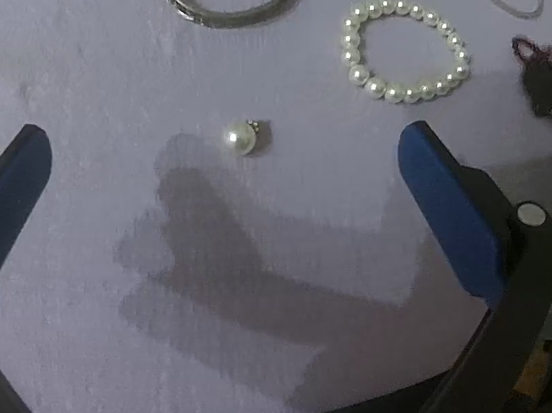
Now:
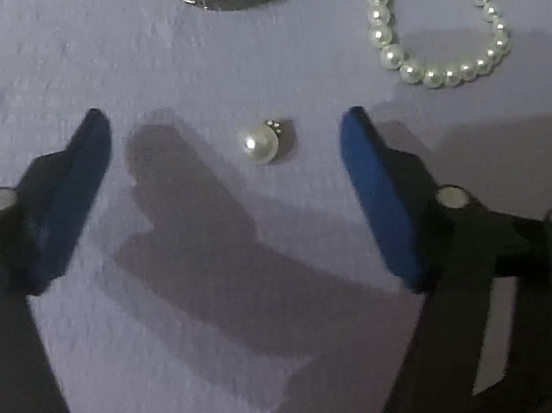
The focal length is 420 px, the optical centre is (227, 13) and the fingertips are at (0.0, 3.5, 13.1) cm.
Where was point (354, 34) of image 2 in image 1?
[327, 54]
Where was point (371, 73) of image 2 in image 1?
[340, 87]
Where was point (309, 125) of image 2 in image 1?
[284, 128]
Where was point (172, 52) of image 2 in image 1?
[172, 60]
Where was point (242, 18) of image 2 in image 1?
[233, 35]
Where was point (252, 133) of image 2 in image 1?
[234, 129]
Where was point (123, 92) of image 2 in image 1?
[130, 91]
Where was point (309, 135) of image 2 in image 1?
[283, 136]
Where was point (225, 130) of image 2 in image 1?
[213, 127]
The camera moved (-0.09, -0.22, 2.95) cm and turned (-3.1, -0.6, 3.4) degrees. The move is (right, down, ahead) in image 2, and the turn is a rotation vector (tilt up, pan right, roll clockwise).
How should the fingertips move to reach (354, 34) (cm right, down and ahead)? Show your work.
In image 1: (327, 54)
Lens distortion: too large to triangulate
Depth ≈ 16.2 cm
Right of the camera ≈ 5.1 cm
Down from the camera ≈ 0.8 cm
From the fingertips = (right, down, depth) - fingertips = (5.1, 0.8, 16.2) - (0.0, 3.5, 13.1) = (5.1, -2.7, 3.1) cm
Would the fingertips close on that exact spot? no
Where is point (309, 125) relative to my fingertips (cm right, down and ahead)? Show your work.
In image 1: (284, 128)
Lens distortion: small
With the camera's turn undone = (284, 128) rotated by (3.1, 0.6, -3.4) degrees = (294, 100)
Disparity in y = 100 - 125 = -25 px
Pixels from centre = 100 - 13 = 87 px
Depth = (focal length × move down - pixels from centre × move ahead) / disparity = (420 × (-0.22) - 87 × 2.95) / (-25) = (-92.4 - 256.65) / (-25) = -349.05 / (-25) = 14.0 cm
Right of the camera ≈ 2.9 cm
Down from the camera ≈ 3.9 cm
From the fingertips = (right, down, depth) - fingertips = (2.9, 3.9, 14.0) - (0.0, 3.5, 13.1) = (2.9, 0.4, 0.9) cm
Would the fingertips close on that exact spot? maybe
